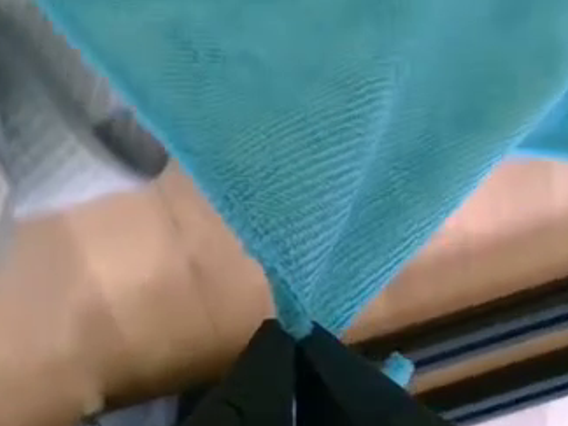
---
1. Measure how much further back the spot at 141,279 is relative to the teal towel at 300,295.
17.3 cm
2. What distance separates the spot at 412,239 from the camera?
14.0 cm
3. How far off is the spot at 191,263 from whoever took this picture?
27.8 cm
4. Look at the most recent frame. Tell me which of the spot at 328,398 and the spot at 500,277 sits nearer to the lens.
the spot at 328,398
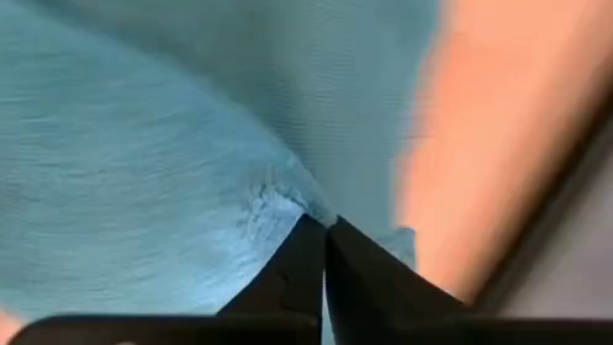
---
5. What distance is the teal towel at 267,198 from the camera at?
13.7 cm
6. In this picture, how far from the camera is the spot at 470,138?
18.5 cm
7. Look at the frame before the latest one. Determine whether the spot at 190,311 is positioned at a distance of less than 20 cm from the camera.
nope
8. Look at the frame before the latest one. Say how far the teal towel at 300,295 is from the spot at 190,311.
19.7 cm
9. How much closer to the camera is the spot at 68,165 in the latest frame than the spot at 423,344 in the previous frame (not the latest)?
18.4 cm
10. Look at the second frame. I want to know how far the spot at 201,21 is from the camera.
12.7 cm
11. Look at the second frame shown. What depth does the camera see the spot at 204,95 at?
13.2 cm
